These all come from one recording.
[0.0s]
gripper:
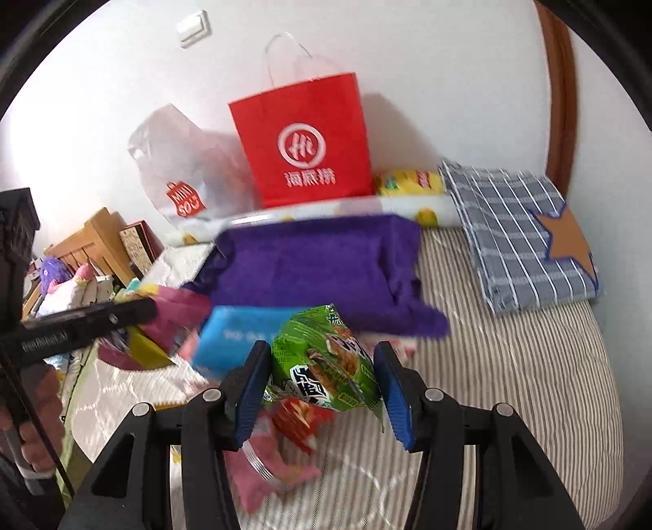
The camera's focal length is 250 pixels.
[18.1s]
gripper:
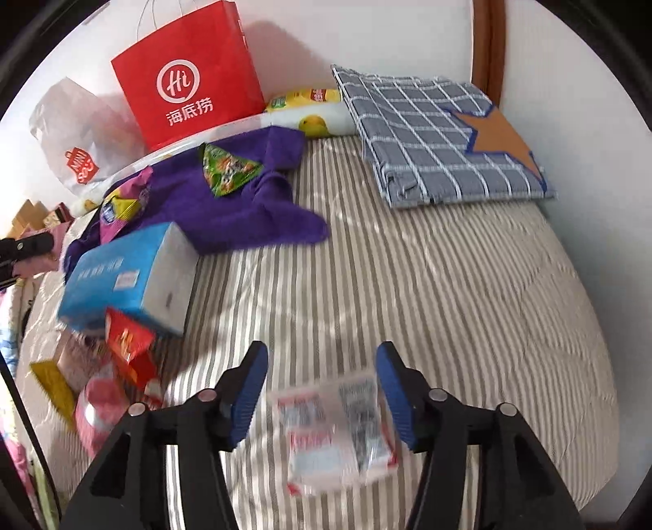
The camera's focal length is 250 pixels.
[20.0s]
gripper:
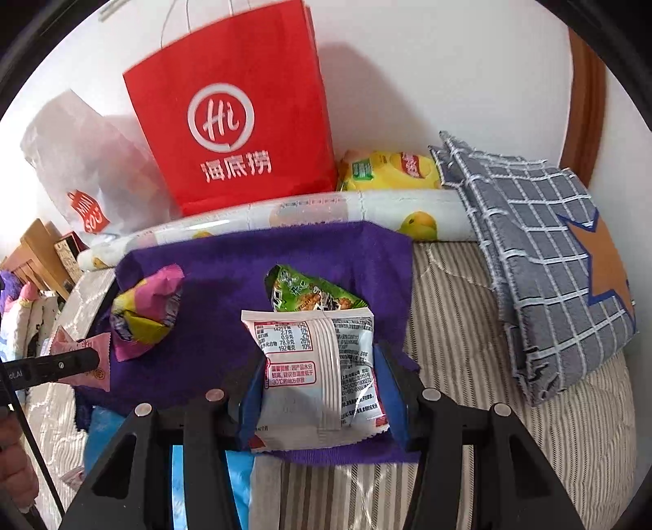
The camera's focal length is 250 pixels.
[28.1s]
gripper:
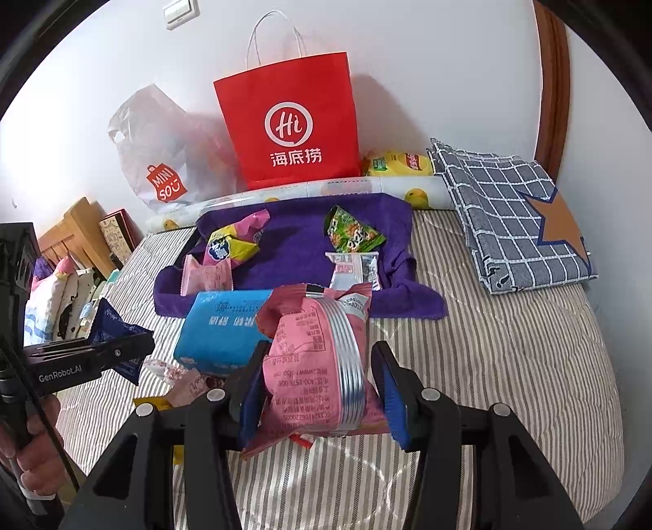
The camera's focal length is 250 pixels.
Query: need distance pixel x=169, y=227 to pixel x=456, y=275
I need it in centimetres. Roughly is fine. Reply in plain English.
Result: The vector from pixel x=169, y=227 to pixel x=456, y=275 has a length of 55 cm.
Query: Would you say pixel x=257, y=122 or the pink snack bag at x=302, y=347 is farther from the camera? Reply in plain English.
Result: In this photo, of pixel x=257, y=122 and the pink snack bag at x=302, y=347, the more distant one is pixel x=257, y=122.
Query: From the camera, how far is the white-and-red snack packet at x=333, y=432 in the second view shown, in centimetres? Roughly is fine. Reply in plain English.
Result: The white-and-red snack packet at x=333, y=432 in the second view shown appears at a camera distance of 14 cm.
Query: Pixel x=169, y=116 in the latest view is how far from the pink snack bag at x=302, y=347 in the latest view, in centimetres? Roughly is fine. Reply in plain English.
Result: The distance from the pink snack bag at x=302, y=347 in the latest view to pixel x=169, y=116 in the latest view is 50 cm.
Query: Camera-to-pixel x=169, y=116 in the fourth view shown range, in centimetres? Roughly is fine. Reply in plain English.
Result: The estimated depth of pixel x=169, y=116 in the fourth view shown from the camera is 33 cm.
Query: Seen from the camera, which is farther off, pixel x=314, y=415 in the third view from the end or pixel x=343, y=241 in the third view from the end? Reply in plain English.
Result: For pixel x=314, y=415 in the third view from the end versus pixel x=343, y=241 in the third view from the end, the deeper object is pixel x=343, y=241 in the third view from the end.
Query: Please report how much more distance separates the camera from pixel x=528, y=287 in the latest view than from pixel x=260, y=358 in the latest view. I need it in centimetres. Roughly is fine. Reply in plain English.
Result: Along the optical axis, pixel x=528, y=287 in the latest view is offset behind pixel x=260, y=358 in the latest view by 15 cm.
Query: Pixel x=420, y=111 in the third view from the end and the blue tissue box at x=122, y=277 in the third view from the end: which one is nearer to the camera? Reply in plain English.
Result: In the comparison between pixel x=420, y=111 in the third view from the end and the blue tissue box at x=122, y=277 in the third view from the end, the closer to the camera is the blue tissue box at x=122, y=277 in the third view from the end.
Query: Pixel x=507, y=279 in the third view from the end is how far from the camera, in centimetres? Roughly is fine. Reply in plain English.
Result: The z-distance from the camera to pixel x=507, y=279 in the third view from the end is 18 cm.
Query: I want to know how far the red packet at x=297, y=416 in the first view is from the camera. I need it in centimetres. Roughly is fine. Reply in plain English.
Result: From the lens, the red packet at x=297, y=416 in the first view is about 20 cm away.
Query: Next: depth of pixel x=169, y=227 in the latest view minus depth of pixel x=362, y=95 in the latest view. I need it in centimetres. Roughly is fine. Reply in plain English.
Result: The offset in depth of pixel x=169, y=227 in the latest view relative to pixel x=362, y=95 in the latest view is 7 cm.
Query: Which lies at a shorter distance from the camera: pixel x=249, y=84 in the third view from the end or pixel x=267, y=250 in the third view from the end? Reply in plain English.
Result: Checking pixel x=249, y=84 in the third view from the end against pixel x=267, y=250 in the third view from the end, the one with less depth is pixel x=267, y=250 in the third view from the end.
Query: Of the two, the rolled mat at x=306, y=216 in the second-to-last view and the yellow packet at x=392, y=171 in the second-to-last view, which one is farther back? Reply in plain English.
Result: As for the rolled mat at x=306, y=216 in the second-to-last view and the yellow packet at x=392, y=171 in the second-to-last view, the farther away is the yellow packet.
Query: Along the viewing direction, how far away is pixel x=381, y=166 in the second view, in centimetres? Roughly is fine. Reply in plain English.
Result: From where the picture was taken, pixel x=381, y=166 in the second view is about 23 cm away.
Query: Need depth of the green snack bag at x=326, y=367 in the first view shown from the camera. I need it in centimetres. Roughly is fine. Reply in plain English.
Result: The estimated depth of the green snack bag at x=326, y=367 in the first view shown from the camera is 9 cm.
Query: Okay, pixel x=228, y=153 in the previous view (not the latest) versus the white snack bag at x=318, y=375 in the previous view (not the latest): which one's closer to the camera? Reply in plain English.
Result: Between pixel x=228, y=153 in the previous view (not the latest) and the white snack bag at x=318, y=375 in the previous view (not the latest), the one more in the foreground is the white snack bag at x=318, y=375 in the previous view (not the latest).
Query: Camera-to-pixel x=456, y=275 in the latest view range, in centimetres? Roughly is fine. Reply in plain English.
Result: The depth of pixel x=456, y=275 in the latest view is 30 cm.
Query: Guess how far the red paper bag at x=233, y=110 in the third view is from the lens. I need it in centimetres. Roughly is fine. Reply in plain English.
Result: The z-distance from the camera to the red paper bag at x=233, y=110 in the third view is 21 cm.
